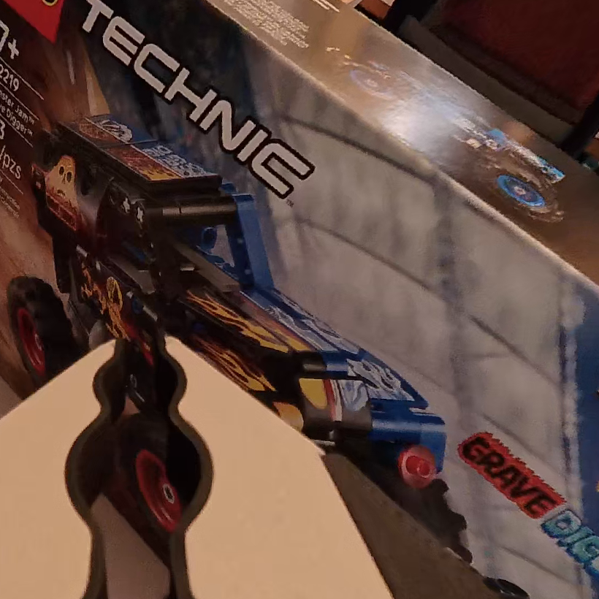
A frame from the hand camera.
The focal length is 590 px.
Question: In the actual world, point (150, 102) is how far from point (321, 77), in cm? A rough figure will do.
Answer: It comes to 5 centimetres.

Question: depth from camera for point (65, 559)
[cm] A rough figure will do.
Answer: Looks like 7 centimetres.

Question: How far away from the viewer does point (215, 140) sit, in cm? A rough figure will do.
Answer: It's about 17 centimetres away.

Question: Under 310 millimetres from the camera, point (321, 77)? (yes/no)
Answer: yes

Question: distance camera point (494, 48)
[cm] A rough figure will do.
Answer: 129 centimetres from the camera.

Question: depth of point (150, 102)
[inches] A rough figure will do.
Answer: Looks like 7 inches.

